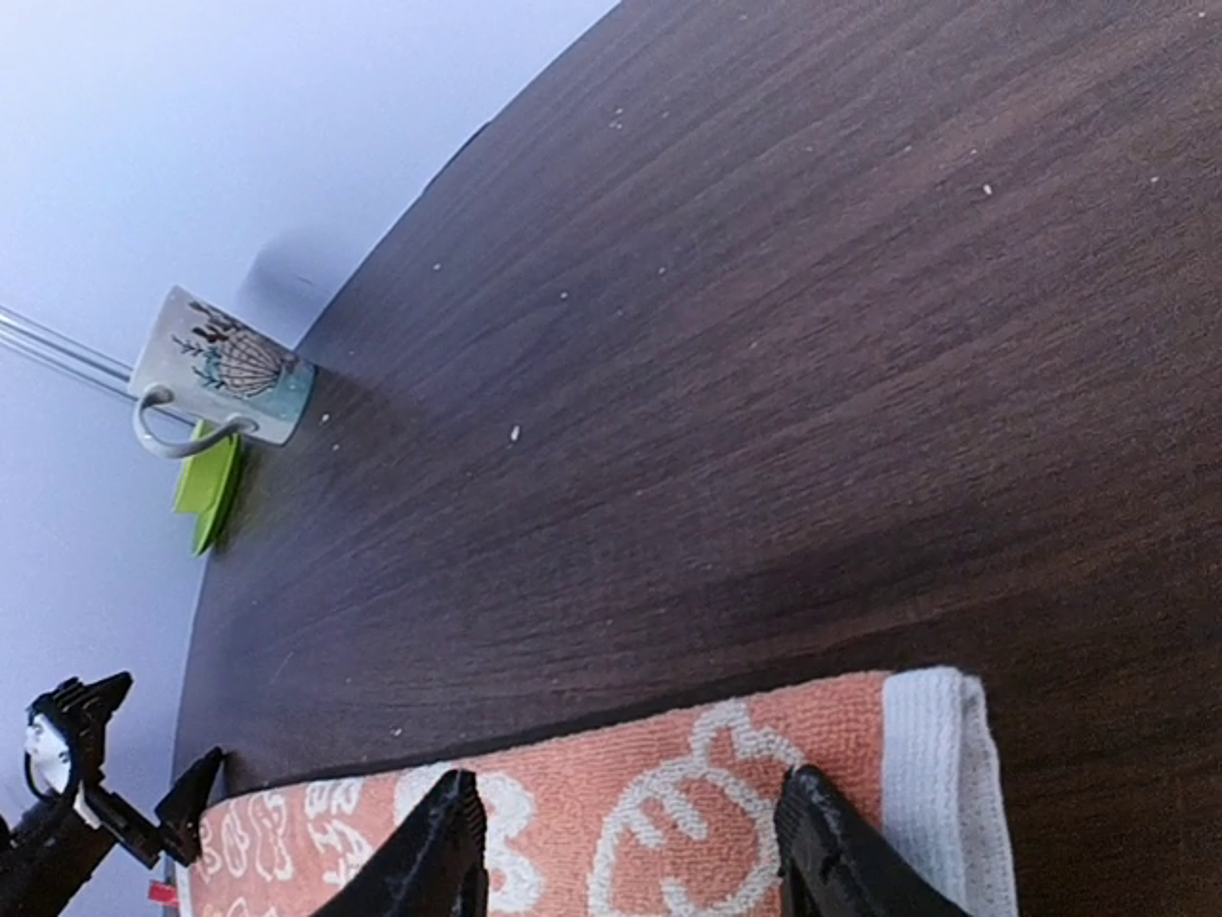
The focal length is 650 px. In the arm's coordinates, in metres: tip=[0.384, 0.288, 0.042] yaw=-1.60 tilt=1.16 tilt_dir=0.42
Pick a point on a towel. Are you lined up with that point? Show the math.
Towel: at (634, 820)
Spot straight below the gripper: (715, 800)
Gap right in the picture: about -0.021 m
Gap up in the picture: about -0.003 m
Picture right, in the arm's axes = (cos(yaw), sin(yaw)) = (cos(-1.60), sin(-1.60)) = (-0.029, -1.000)
Picture up, in the arm's axes = (-sin(yaw), cos(yaw)) = (1.000, -0.029)
Move = gap right * picture right + gap up * picture up = -0.021 * (-0.029, -1.000) + (-0.003) * (1.000, -0.029) = (-0.002, 0.021) m
Target = tip + move = (0.384, 0.288) + (-0.002, 0.021) = (0.382, 0.309) m
Distance to move = sqrt((-0.002)^2 + 0.021^2) = 0.021 m
Lined up (within 0.02 m)? 0.021 >= 0.02, so no
